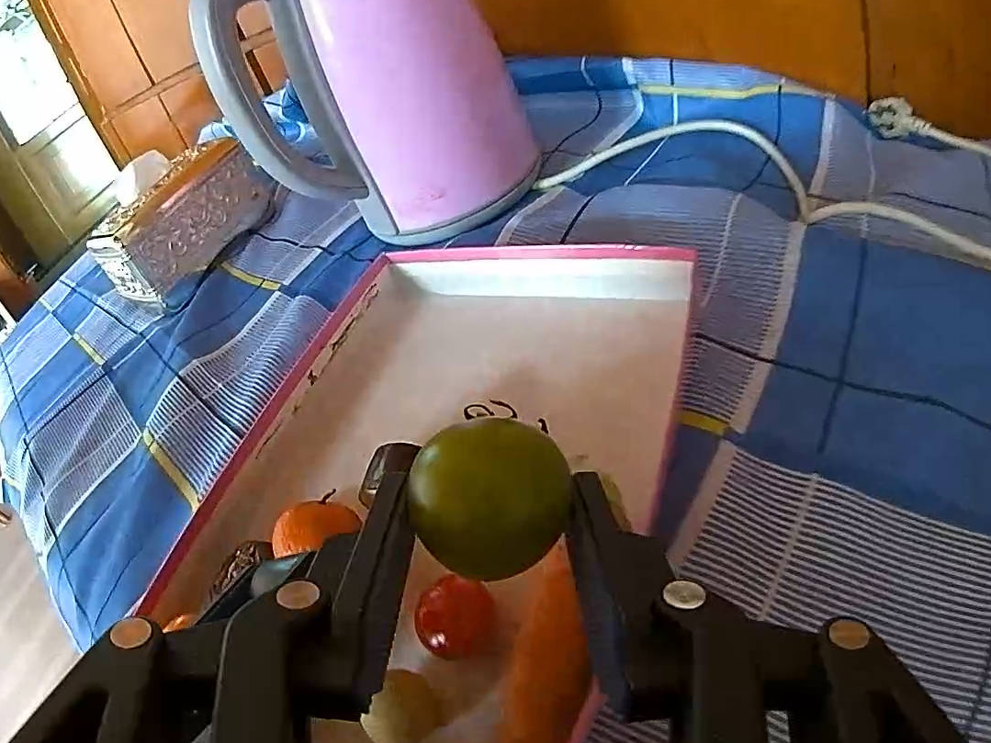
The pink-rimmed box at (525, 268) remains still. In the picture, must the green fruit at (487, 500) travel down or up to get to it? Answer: up
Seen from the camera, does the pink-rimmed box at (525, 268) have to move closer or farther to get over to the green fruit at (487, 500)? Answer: closer
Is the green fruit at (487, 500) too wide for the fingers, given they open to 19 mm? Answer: yes
